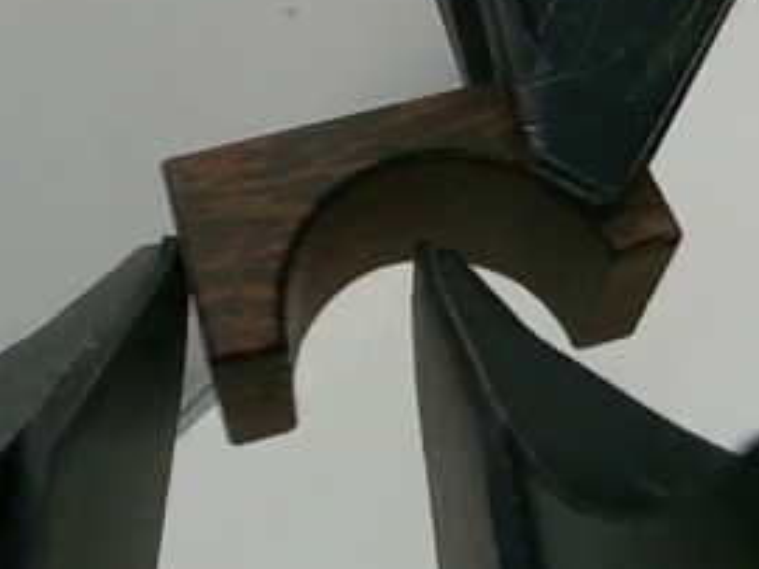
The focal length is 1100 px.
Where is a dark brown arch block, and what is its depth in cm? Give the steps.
Pixel: (292, 214)
Endpoints: (197, 303), (660, 190)
Span in pixels = sqrt((660 - 197)**2 + (303 - 190)**2) = 477 px
Actual span ~ 6.1 cm
Depth = focal length * actual span / span in pixels = 1100 * 6.1 / 477 = 14.1 cm
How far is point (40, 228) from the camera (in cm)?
74.5
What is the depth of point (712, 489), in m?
0.040
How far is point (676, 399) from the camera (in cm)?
51.8
